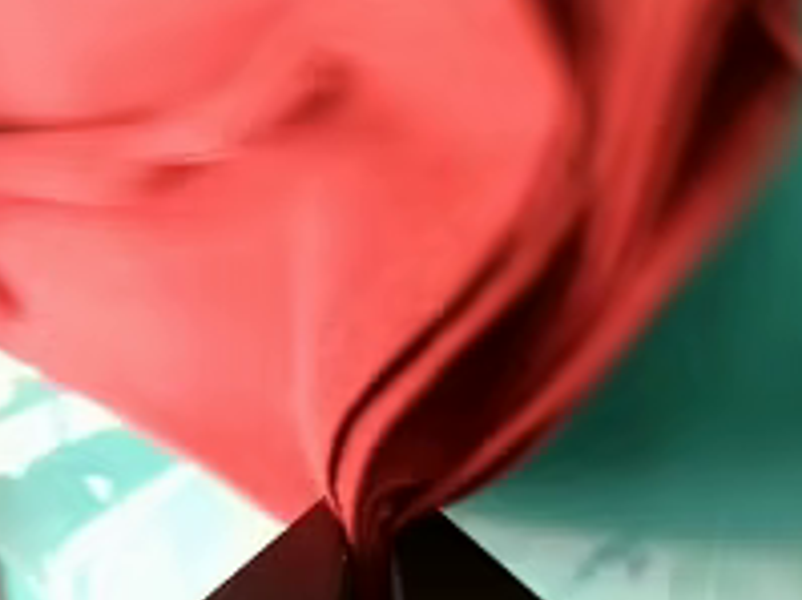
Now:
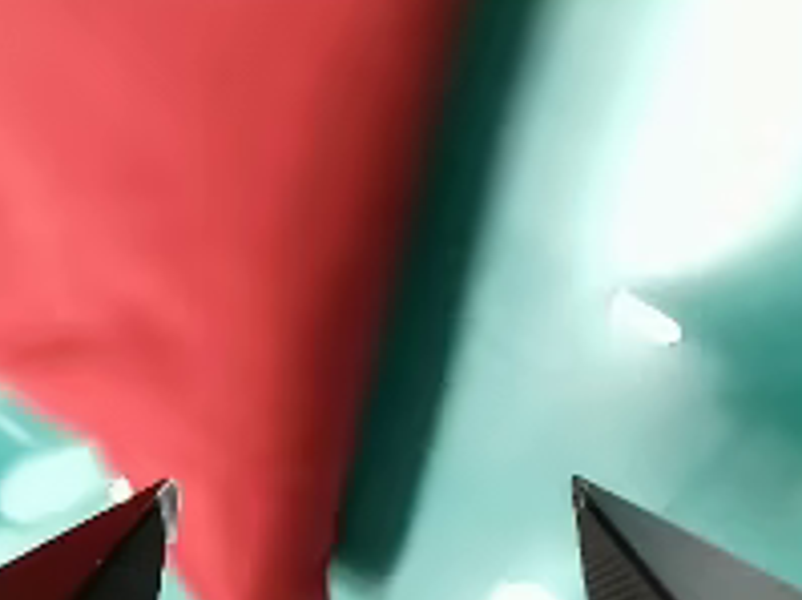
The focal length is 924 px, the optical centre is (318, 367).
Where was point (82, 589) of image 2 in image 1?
on the gripper
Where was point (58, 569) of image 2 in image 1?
on the gripper
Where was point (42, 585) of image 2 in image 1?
on the gripper
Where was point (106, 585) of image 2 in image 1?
on the gripper
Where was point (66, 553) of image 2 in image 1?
on the gripper
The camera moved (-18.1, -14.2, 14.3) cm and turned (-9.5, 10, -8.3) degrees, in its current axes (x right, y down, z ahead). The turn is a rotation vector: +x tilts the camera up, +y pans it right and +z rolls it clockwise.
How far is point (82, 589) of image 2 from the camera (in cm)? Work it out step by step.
Match in image 1: it moves with the camera, so can't triangulate
Estimated depth ≈ 12.4 cm
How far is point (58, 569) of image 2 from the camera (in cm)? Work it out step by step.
Match in image 1: it moves with the camera, so can't triangulate
Estimated depth ≈ 12.8 cm
